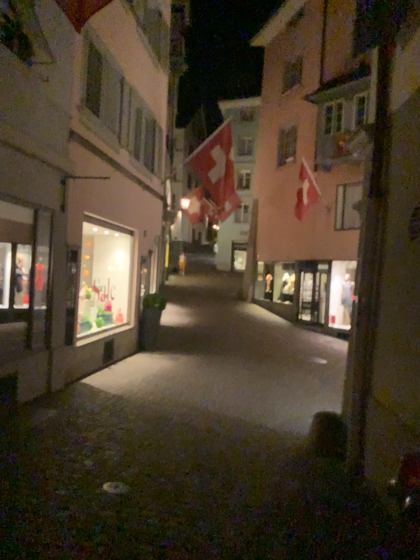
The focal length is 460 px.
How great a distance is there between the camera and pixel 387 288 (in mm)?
4148

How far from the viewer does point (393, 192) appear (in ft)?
13.8

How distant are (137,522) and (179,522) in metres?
0.28

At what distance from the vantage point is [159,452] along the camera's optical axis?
443cm

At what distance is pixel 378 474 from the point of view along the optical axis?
3.55 meters

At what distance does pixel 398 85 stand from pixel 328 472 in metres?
3.56

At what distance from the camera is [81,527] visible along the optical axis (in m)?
2.89

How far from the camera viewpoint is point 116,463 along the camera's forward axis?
158 inches

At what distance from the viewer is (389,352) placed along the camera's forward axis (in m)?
3.97

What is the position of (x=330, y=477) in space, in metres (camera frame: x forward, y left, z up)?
(4.02, -1.06, -1.78)

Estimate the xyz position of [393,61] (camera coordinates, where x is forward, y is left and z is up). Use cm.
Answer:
(419, -169, 194)

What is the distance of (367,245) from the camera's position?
4.42m

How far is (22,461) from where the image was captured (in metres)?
3.81

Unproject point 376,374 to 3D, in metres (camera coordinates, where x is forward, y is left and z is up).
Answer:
(3.98, -1.45, -0.87)
